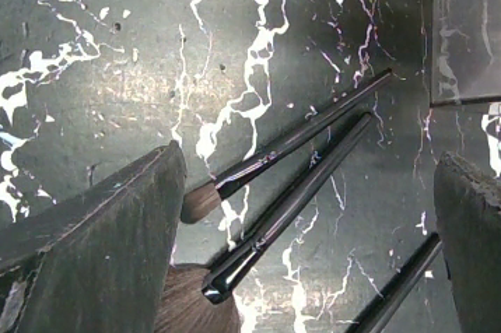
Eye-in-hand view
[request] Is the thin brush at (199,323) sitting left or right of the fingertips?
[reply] Left
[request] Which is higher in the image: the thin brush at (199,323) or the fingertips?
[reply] The fingertips
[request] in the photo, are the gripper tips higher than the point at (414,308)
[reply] Yes
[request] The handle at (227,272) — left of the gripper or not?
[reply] Yes
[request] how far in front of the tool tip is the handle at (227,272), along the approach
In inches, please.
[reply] About 1.5 in
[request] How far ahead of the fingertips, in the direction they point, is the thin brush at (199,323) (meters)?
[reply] About 0.011 m
